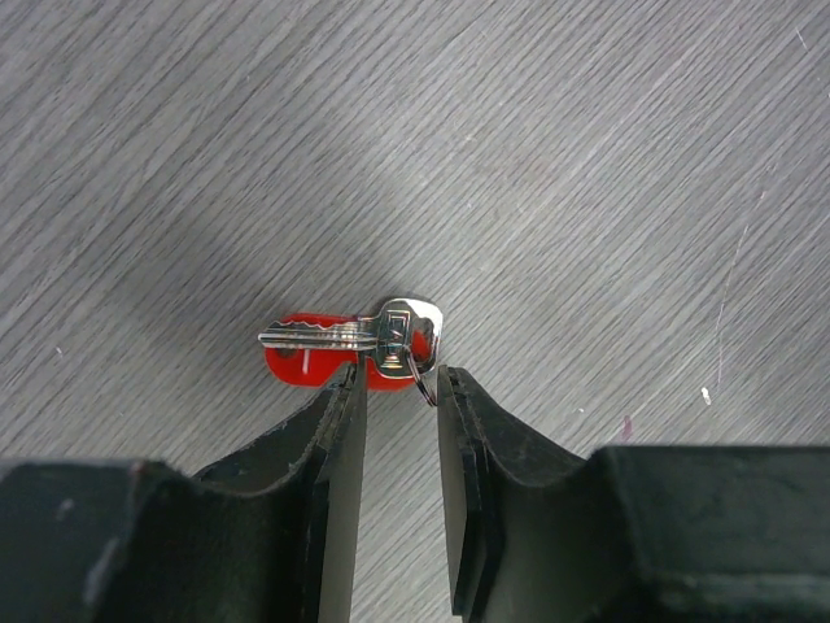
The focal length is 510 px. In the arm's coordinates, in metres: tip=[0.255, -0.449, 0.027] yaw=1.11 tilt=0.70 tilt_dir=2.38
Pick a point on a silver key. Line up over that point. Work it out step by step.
Silver key: pixel (381, 336)
Where the gripper would land: (403, 374)
Gap right in the picture: about -0.006 m
Gap up in the picture: about 0.012 m
Picture right, in the arm's axes = (cos(yaw), sin(yaw)) = (cos(1.11), sin(1.11)) = (0.445, 0.896)
Picture up, in the arm's axes = (-sin(yaw), cos(yaw)) = (-0.896, 0.445)
Move = gap right * picture right + gap up * picture up = -0.006 * (0.445, 0.896) + 0.012 * (-0.896, 0.445) = (-0.013, 0.000) m
New position = tip + move = (0.255, -0.449) + (-0.013, 0.000) = (0.242, -0.449) m
Length of the move = sqrt((-0.013)^2 + 0.000^2) = 0.013 m
Lined up to begin with (within 0.02 m)? 0.013 < 0.02, so yes
